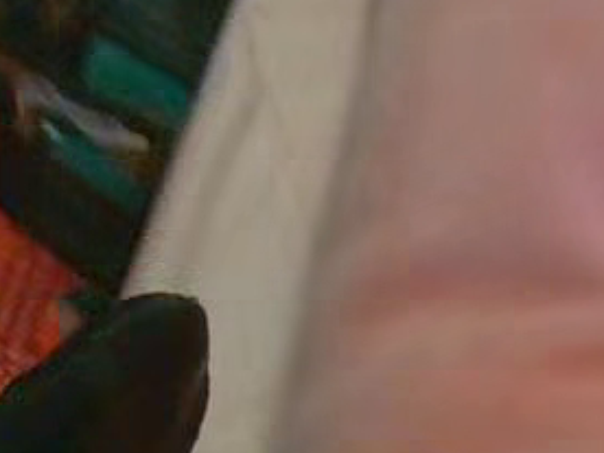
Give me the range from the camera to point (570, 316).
Maybe 10.0 cm.

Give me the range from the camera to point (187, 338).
Maybe 9.6 cm.

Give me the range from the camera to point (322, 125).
Maybe 19.8 cm.

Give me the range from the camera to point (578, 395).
Maybe 9.5 cm.

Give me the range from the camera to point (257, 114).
Maybe 19.8 cm.

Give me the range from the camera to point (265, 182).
Maybe 19.1 cm.

